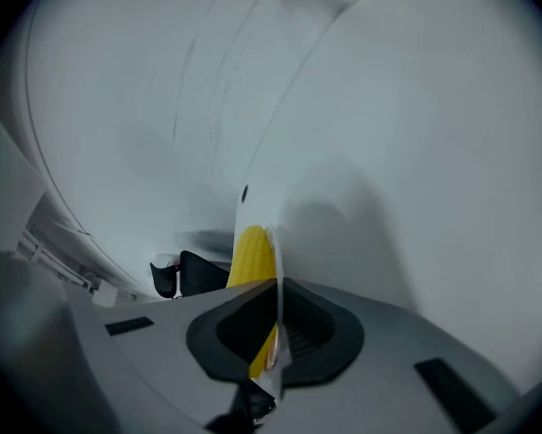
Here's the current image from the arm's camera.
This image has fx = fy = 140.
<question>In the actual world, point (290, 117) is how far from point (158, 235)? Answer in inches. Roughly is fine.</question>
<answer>46 in</answer>
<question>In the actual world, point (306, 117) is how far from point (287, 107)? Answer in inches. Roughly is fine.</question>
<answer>6 in</answer>
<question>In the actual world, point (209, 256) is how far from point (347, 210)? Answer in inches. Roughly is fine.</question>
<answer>51 in</answer>
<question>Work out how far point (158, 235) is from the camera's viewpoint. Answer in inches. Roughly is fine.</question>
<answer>36 in</answer>
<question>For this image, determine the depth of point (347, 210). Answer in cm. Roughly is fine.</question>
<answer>10 cm</answer>
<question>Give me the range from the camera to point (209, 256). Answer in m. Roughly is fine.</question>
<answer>1.20 m</answer>
